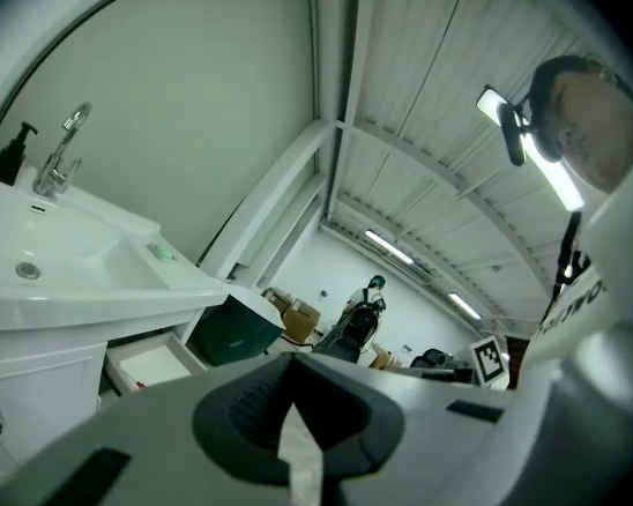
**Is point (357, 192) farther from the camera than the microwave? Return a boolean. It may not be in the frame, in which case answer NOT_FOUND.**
NOT_FOUND

**I'm trying to tell which is farther from the camera, point (296, 310) or point (378, 155).**
Point (296, 310).

**Is point (295, 242) at a shallower depth than point (181, 223)? Return a boolean.**
False

**Locate the drawer and estimate the distance from the camera (feet). It may not be in the frame, in which case answer NOT_FOUND.**
(151, 365), 1.0 feet

